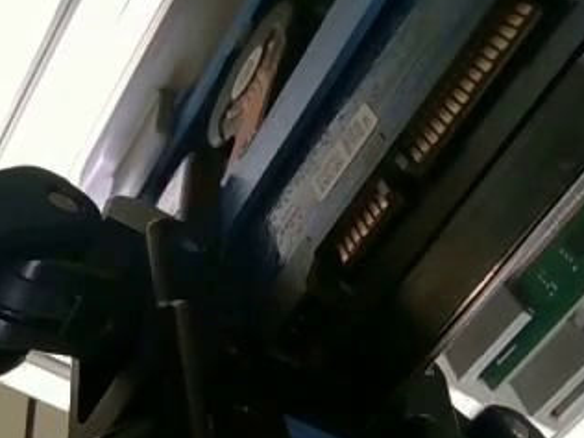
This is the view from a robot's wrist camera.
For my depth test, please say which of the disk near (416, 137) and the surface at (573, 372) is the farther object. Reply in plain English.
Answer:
That would be the surface at (573, 372).
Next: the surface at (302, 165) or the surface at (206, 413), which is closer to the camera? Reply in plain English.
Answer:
I'd say the surface at (206, 413).
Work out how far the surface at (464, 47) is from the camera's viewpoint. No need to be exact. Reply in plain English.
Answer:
Looks like 102 millimetres.
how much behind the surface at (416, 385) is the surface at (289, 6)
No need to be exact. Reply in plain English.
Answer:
Roughly 54 millimetres.
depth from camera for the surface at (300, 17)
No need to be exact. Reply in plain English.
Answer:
It's about 168 millimetres away.
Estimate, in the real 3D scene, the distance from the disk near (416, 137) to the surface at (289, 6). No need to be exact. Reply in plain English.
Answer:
About 79 millimetres.
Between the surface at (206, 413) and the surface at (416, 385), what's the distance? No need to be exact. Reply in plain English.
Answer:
Around 49 millimetres, point to point.
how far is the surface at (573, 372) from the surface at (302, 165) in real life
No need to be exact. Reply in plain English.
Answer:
Somewhere around 183 millimetres.
